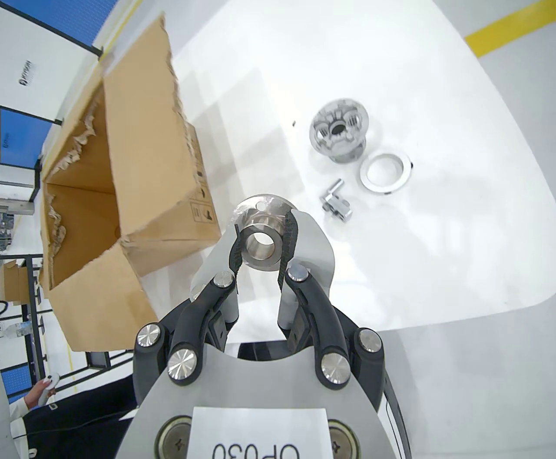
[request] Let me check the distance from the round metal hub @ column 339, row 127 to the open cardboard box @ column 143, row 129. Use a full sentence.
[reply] A string stretched from the round metal hub @ column 339, row 127 to the open cardboard box @ column 143, row 129 would measure 7.7 in.
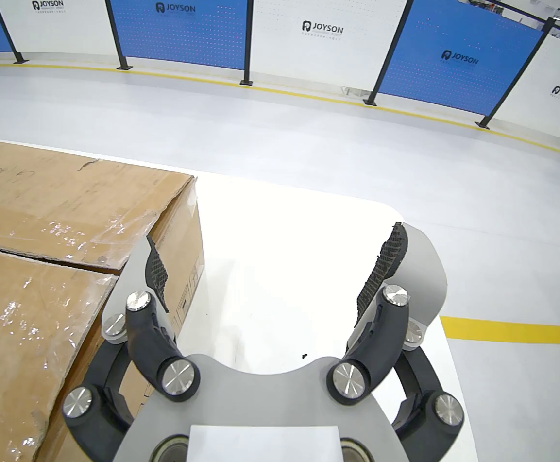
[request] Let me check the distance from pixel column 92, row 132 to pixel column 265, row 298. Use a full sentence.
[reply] A string stretched from pixel column 92, row 132 to pixel column 265, row 298 would measure 77.7 in.
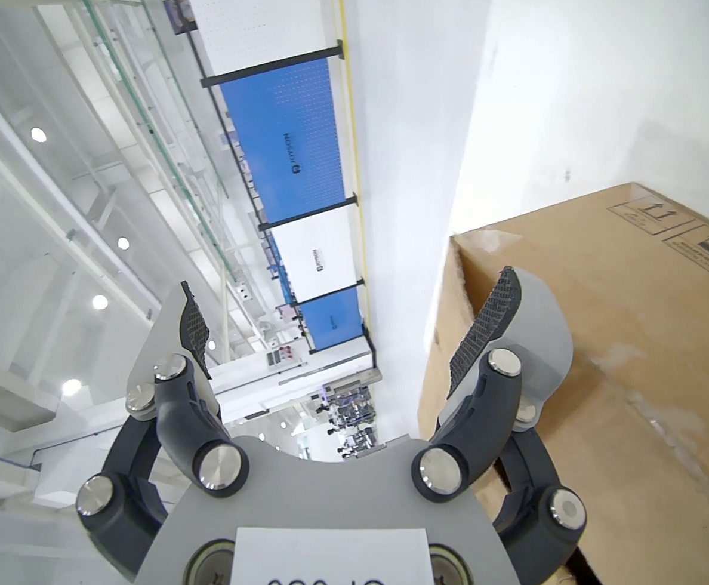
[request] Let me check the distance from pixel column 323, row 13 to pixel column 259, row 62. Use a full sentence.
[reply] A string stretched from pixel column 323, row 13 to pixel column 259, row 62 would measure 24.9 in.
